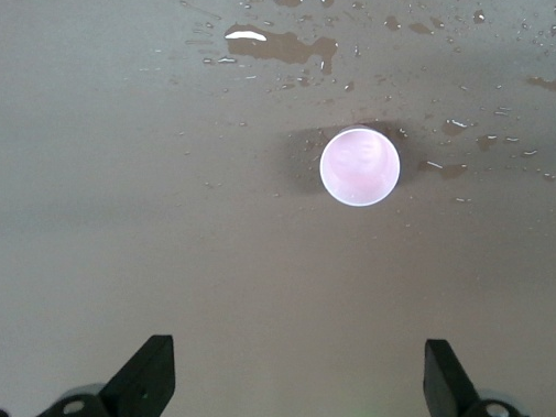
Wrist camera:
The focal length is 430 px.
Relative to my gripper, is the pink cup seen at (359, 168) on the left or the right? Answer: My answer: right.
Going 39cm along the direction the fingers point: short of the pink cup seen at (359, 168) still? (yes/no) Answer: No
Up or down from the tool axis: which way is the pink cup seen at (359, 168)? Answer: The gripper should go up.
